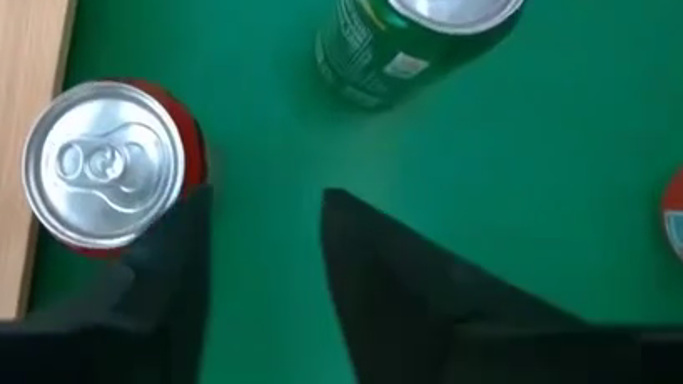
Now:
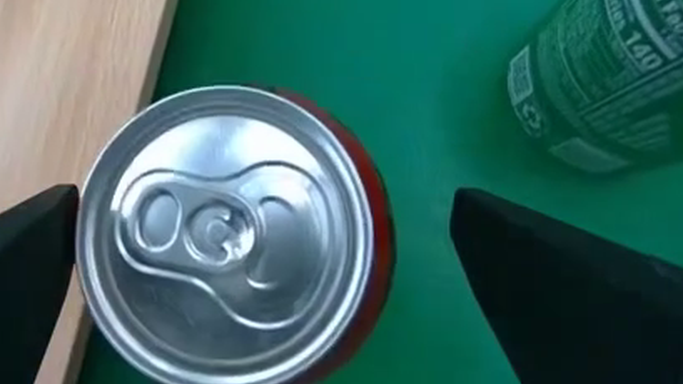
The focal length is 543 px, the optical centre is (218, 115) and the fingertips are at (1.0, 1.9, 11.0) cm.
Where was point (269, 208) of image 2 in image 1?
[131, 148]
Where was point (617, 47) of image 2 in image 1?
[344, 34]
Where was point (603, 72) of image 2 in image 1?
[344, 48]
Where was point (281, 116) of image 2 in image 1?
[135, 97]
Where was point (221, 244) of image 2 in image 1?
[105, 170]
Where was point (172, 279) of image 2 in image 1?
[80, 191]
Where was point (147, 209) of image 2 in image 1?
[63, 155]
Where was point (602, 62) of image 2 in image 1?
[341, 42]
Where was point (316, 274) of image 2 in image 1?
[157, 181]
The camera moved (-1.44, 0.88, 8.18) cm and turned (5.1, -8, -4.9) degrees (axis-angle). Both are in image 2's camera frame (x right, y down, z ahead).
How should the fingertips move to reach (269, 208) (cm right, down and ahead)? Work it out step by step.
Match in image 1: (131, 148)
Lens distortion: small
With the camera's turn undone = (131, 148) rotated by (-5.1, 8, 4.9) degrees = (203, 192)
Parallax in x = 203 - 269 = -66 px
Pixels from centre = 203 - 218 = -15 px
Depth = (focal length * move right - pixels from centre * move ahead) / parallax = (543 * (-1.44) - (-15) * 8.18) / (-66) = (-781.92 - (-122.7)) / (-66) = -659.22 / (-66) = 10.0 cm
Right of the camera = (x - centre x) * depth / focal length = (269 - 218) * 10.0 / 543 = 0.9 cm
Down from the camera = (y - centre y) * depth / focal length = (208 - 115) * 10.0 / 543 = 1.7 cm
From the fingertips = (right, down, depth) - fingertips = (0.9, 1.7, 10.0) - (1.0, 1.9, 11.0) = (-0.1, -0.2, -1.0) cm
Between the fingers? yes
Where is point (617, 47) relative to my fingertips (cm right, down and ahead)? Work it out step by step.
Match in image 1: (344, 34)
Lens distortion: small
With the camera's turn undone = (344, 34) rotated by (-5.1, 8, 4.9) degrees = (430, 95)
Parallax in x = 430 - 617 = -187 px
Pixels from centre = 430 - 218 = 212 px
Depth = (focal length * move right - pixels from centre * move ahead) / parallax = (543 * (-1.44) - 212 * 8.18) / (-187) = (-781.92 - 1734.16) / (-187) = -2516.08 / (-187) = 13.5 cm
Right of the camera: about 10.1 cm
Down from the camera: about -1.7 cm
From the fingertips = (right, down, depth) - fingertips = (10.1, -1.7, 13.5) - (1.0, 1.9, 11.0) = (9.1, -3.6, 2.5) cm
Between the fingers? no
